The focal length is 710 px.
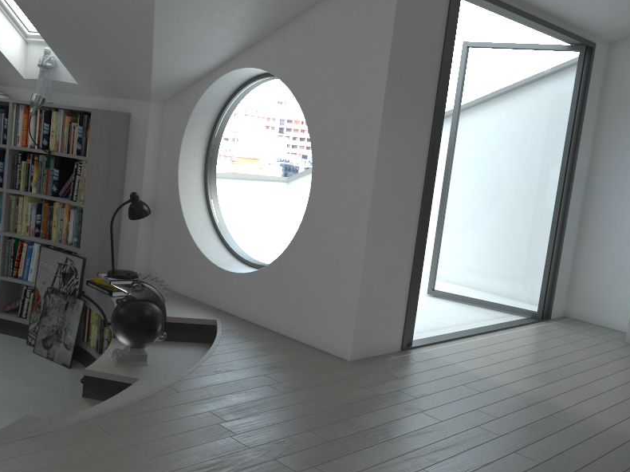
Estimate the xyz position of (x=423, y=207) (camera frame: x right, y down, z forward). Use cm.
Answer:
(71, -18, 462)

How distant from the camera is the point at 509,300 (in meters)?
27.1

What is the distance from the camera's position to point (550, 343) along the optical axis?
5.46 metres

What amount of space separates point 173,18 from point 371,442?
2.79 meters

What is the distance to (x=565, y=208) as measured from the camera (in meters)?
6.17

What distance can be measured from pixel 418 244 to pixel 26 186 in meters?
3.50

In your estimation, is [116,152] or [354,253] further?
[116,152]

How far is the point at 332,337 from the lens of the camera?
14.6ft

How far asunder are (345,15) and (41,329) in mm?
3561

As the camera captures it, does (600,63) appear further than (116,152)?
Yes

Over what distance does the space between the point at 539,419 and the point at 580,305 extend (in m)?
2.96

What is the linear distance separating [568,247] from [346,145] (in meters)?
2.95

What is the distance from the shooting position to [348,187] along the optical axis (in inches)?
171

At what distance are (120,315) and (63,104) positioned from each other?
2.80 meters

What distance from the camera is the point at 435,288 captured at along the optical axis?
89.6 ft

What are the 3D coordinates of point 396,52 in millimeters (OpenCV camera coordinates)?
(481, -1082, 4159)

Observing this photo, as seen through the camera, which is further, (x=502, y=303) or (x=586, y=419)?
(x=502, y=303)

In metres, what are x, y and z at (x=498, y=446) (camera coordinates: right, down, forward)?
(0.85, 0.98, 3.34)

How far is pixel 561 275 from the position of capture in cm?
635

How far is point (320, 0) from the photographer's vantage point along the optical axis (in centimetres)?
446

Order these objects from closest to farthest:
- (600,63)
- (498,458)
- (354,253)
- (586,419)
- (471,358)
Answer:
(498,458)
(586,419)
(354,253)
(471,358)
(600,63)

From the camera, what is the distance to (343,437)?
3217mm

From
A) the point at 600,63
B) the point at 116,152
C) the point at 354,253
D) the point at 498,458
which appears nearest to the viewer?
the point at 498,458
